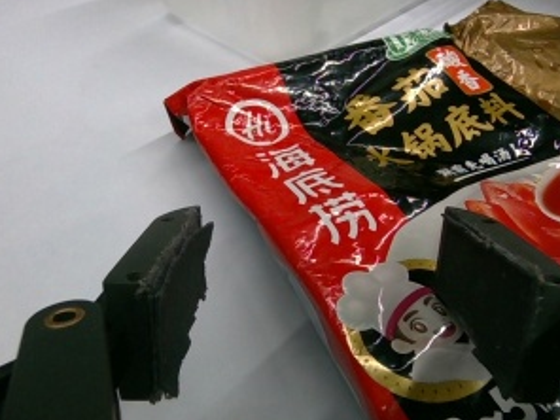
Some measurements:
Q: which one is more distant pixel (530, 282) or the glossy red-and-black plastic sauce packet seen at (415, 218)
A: glossy red-and-black plastic sauce packet seen at (415, 218)
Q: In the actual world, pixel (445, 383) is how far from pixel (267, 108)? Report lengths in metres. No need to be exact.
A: 0.13
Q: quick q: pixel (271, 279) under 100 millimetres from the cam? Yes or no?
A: No
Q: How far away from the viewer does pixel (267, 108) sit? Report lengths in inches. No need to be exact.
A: 7
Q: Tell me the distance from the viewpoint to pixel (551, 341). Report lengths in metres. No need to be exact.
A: 0.07
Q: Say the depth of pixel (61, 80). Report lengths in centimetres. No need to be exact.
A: 24
